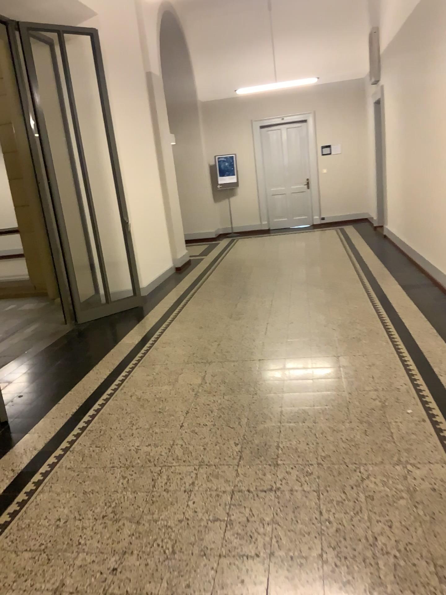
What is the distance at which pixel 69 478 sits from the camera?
2.60m

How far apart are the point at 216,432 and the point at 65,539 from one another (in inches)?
39.1

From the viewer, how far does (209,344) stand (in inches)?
170

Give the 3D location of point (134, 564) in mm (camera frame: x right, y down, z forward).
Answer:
(-344, 1080, 1958)

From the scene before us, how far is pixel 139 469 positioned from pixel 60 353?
223cm

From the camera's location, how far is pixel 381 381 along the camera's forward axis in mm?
3270

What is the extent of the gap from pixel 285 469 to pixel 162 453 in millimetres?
697

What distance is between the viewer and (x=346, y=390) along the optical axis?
10.5ft

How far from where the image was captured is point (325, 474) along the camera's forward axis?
2.37 m

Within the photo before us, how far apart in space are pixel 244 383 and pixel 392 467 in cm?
130

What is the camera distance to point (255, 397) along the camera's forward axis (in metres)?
3.24

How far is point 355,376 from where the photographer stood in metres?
3.38

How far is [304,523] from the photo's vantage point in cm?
207

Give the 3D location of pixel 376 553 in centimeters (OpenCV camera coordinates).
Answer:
(58, 99, 188)

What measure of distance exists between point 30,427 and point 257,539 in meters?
1.83

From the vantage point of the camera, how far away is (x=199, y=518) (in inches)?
85.9

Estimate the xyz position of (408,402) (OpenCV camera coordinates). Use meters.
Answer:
(1.11, 0.66, 2.95)

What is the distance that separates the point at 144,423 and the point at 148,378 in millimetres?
686
